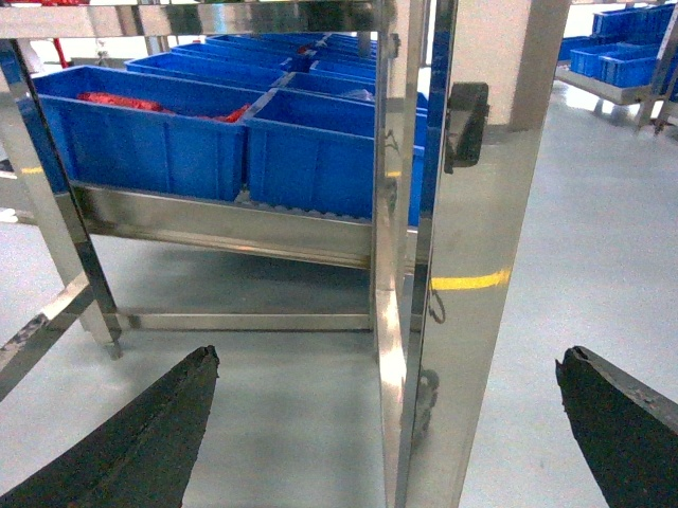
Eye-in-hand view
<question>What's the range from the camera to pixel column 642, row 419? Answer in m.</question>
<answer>0.073 m</answer>
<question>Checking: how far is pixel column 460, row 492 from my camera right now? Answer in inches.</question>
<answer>12.7 in</answer>
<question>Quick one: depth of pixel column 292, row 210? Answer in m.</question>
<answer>0.880 m</answer>
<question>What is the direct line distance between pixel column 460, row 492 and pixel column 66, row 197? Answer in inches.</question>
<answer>30.3 in</answer>
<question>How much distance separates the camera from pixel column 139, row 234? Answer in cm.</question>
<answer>87.2 cm</answer>
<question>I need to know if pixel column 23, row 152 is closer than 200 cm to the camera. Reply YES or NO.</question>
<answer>YES</answer>
